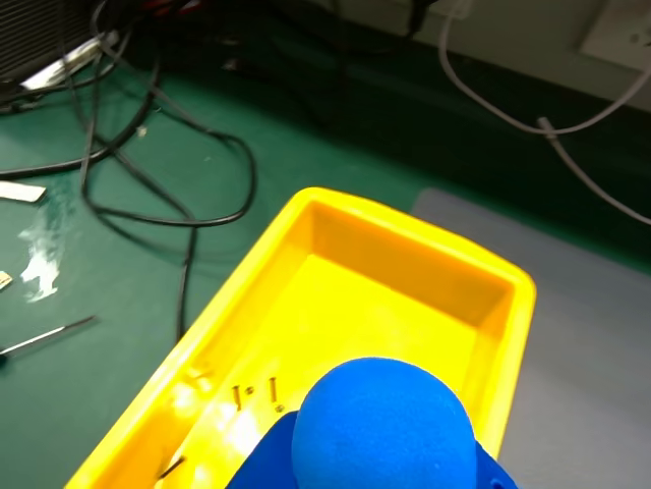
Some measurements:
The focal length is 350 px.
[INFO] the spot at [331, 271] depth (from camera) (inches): 10
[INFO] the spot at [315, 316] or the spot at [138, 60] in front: spot at [315, 316]
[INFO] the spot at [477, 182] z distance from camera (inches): 12
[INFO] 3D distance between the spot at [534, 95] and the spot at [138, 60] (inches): 17
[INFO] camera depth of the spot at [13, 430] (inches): 8
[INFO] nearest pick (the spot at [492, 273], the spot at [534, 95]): spot at [492, 273]
